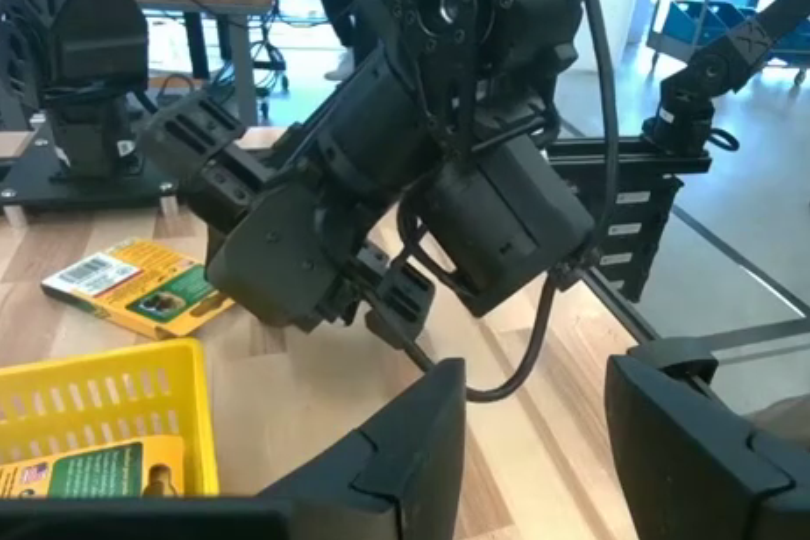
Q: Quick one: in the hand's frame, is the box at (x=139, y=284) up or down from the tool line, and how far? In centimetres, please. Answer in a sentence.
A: The up/down move of the end effector in its own frame that lines it up with the box at (x=139, y=284) is 7.5 centimetres down.
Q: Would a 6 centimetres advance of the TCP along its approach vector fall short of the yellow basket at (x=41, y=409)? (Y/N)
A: Y
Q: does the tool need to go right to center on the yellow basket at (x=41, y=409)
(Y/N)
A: N
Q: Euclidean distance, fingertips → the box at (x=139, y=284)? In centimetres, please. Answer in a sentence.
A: Right now, the box at (x=139, y=284) is 36.4 centimetres from the gripper tips.
